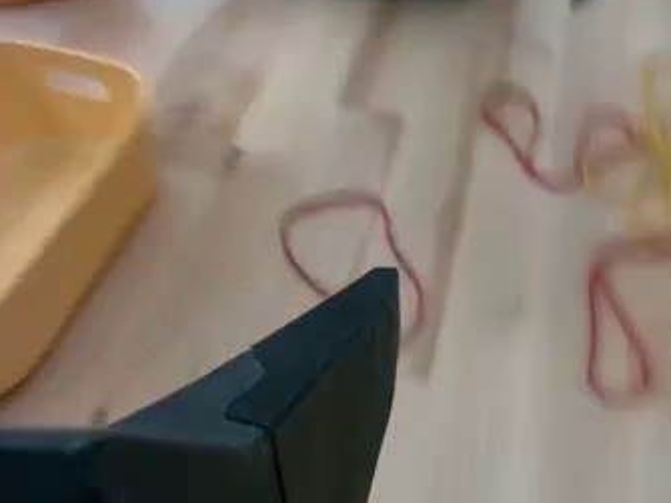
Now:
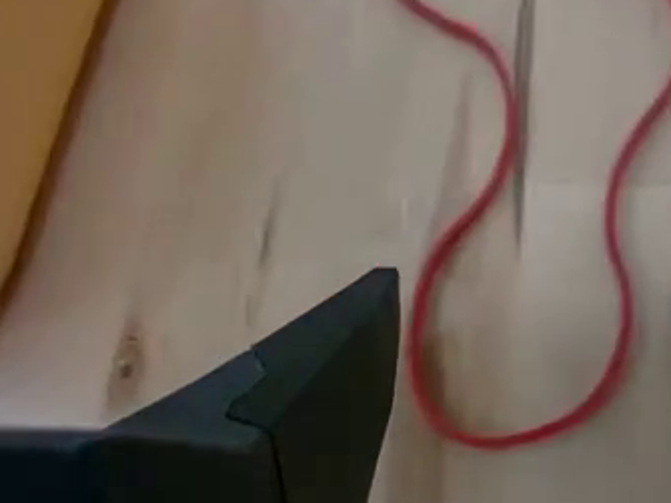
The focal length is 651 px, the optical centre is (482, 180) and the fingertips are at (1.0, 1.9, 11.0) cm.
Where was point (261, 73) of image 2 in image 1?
[209, 290]
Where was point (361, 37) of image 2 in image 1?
[268, 283]
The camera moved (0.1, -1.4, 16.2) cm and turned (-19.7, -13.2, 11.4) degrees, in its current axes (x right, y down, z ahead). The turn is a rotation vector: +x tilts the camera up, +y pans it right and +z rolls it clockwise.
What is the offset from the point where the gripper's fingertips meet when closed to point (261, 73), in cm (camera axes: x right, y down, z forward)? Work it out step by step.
In image 1: (209, 290)
Lens distortion: small
Corrected for the turn = (209, 290) rotated by (19.7, 13.2, -11.4) degrees = (378, 99)
Disparity in x = 378 - 261 = 117 px
Pixels from centre = 378 - 482 = -104 px
Depth = (focal length * move right - pixels from centre * move ahead) / disparity = (651 * 0.1 - (-104) * 16.2) / 117 = (65.1 - (-1684.8)) / 117 = 1749.9 / 117 = 15.0 cm
Right of the camera = (x - centre x) * depth / focal length = (261 - 482) * 15.0 / 651 = -5.1 cm
Down from the camera = (y - centre y) * depth / focal length = (73 - 180) * 15.0 / 651 = -2.5 cm
Offset = (right, down, depth) - fingertips = (-5.1, -2.5, 15.0) - (1.0, 1.9, 11.0) = (-6.1, -4.4, 4.0) cm
If I closed now, would that point be between the fingertips? no
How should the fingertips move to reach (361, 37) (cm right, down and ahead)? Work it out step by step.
In image 1: (268, 283)
Lens distortion: small
Corrected for the turn = (268, 283) rotated by (19.7, 13.2, -11.4) degrees = (427, 82)
Disparity in x = 427 - 361 = 66 px
Pixels from centre = 427 - 482 = -55 px
Depth = (focal length * move right - pixels from centre * move ahead) / disparity = (651 * 0.1 - (-55) * 16.2) / 66 = (65.1 - (-891)) / 66 = 956.1 / 66 = 14.5 cm
Right of the camera = (x - centre x) * depth / focal length = (361 - 482) * 14.5 / 651 = -2.7 cm
Down from the camera = (y - centre y) * depth / focal length = (37 - 180) * 14.5 / 651 = -3.2 cm
Offset = (right, down, depth) - fingertips = (-2.7, -3.2, 14.5) - (1.0, 1.9, 11.0) = (-3.7, -5.1, 3.5) cm
If I closed now, would that point be between the fingertips? no
